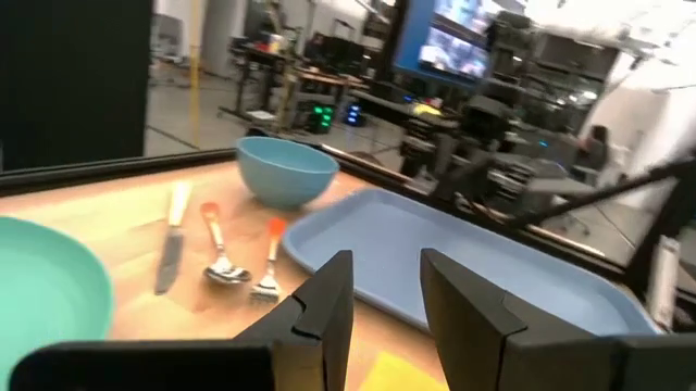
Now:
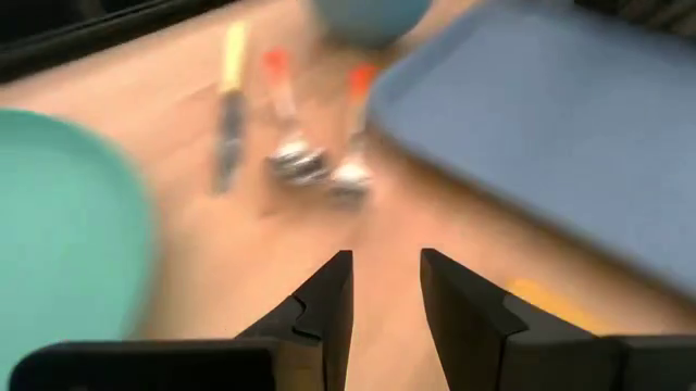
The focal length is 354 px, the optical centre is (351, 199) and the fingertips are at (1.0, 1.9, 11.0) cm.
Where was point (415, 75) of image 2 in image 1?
[315, 228]
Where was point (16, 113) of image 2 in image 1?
out of view
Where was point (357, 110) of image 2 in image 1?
[271, 246]
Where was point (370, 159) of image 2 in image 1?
[278, 277]
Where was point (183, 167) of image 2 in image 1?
[134, 271]
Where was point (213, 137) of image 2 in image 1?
[159, 254]
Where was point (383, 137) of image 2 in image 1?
[293, 263]
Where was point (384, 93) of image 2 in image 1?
[295, 236]
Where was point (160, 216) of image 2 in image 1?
[115, 301]
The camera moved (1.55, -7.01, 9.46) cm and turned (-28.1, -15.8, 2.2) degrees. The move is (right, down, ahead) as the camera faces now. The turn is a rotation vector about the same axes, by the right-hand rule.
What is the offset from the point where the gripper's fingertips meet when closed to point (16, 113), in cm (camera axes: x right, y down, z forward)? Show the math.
In image 1: out of view, so can't triangulate
Depth ≈ 22.6 cm
Right of the camera ≈ -21.7 cm
Down from the camera ≈ -5.6 cm
Offset = (right, down, depth) - fingertips = (-21.7, -5.6, 22.6) - (1.0, 1.9, 11.0) = (-22.7, -7.5, 11.6) cm
Between the fingers? no
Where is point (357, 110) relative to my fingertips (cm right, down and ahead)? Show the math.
In image 1: (271, 246)
Lens distortion: small
Corrected for the turn = (271, 246) rotated by (28.1, 15.8, -2.2) degrees = (369, 68)
Shift in y = 68 - 110 = -42 px
Pixels from centre = 68 - 199 = -131 px
Depth = (focal length × move down - pixels from centre × move ahead) / shift = (354 × (-7.01) - (-131) × 9.46) / (-42) = (-2481.54 - (-1239.26)) / (-42) = -1242.28 / (-42) = 29.6 cm
Right of the camera = (x - centre x) × depth / focal length = (357 - 351) × 29.6 / 354 = 0.5 cm
Down from the camera = (y - centre y) × depth / focal length = (110 - 199) × 29.6 / 354 = -7.4 cm
Offset = (right, down, depth) - fingertips = (0.5, -7.4, 29.6) - (1.0, 1.9, 11.0) = (-0.5, -9.3, 18.6) cm
Between the fingers? no
